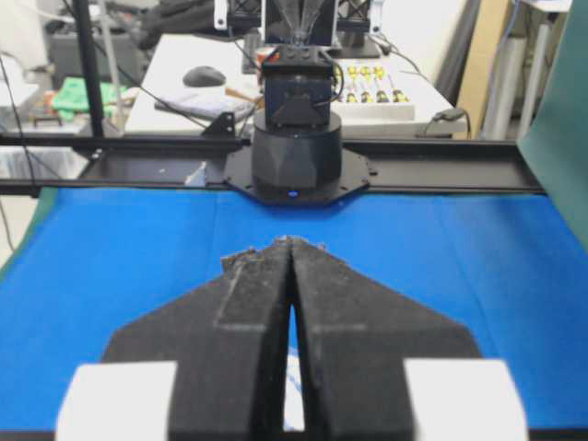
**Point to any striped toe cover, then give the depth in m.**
I don't see the striped toe cover anywhere in the frame.

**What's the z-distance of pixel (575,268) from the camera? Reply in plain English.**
Pixel (575,268) sits about 0.670 metres away.

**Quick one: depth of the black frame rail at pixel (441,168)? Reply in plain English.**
Depth: 0.896 metres.

